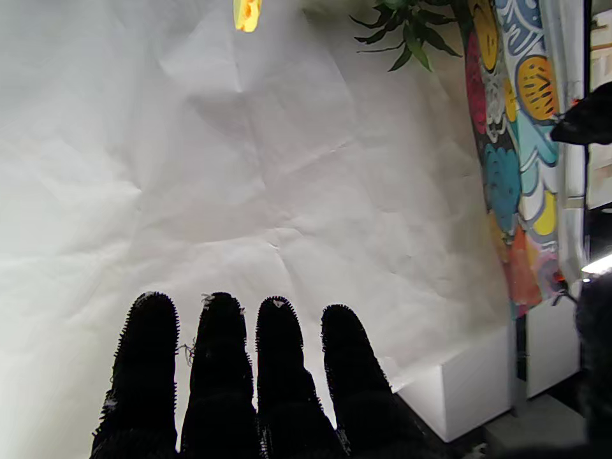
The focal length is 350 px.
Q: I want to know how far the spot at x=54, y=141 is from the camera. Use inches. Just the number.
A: 23.6
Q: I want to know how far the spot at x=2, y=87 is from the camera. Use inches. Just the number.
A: 21.4
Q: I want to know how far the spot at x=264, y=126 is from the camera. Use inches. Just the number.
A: 31.0
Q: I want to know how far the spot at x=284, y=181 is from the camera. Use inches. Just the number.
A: 30.8
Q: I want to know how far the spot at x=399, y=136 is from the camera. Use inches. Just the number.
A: 33.9
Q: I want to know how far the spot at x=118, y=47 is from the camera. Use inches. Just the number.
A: 26.1
